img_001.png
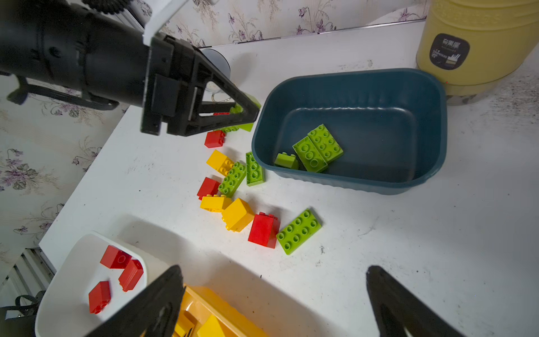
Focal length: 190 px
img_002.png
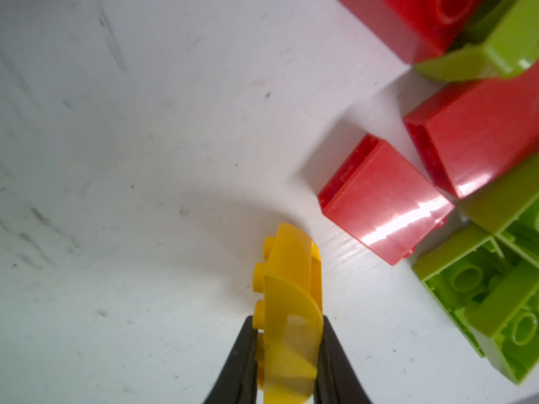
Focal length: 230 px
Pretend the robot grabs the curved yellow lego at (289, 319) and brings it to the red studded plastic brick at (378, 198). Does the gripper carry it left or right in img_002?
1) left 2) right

2

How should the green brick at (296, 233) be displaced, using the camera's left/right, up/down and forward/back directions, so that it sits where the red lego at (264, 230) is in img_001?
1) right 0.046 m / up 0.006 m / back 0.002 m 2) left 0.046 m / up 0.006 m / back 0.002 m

2

